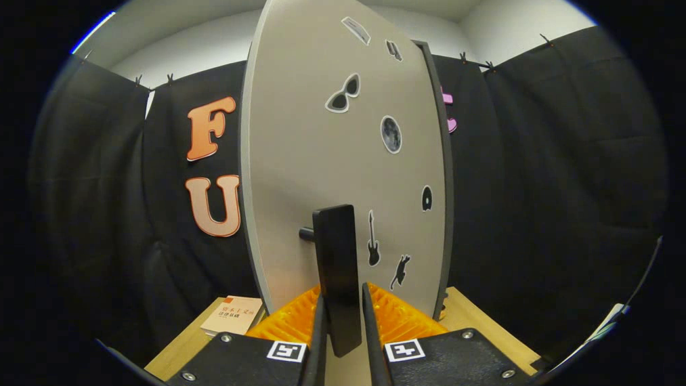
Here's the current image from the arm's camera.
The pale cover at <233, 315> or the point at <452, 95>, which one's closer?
The pale cover at <233, 315>.
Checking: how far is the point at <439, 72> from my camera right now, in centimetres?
~86.1 cm.
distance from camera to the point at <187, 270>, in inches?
~34.3 in.
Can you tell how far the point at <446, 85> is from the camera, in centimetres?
~86.6 cm.
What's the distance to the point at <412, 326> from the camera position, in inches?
~3.3 in.
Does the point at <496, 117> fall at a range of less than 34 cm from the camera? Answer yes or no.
No.
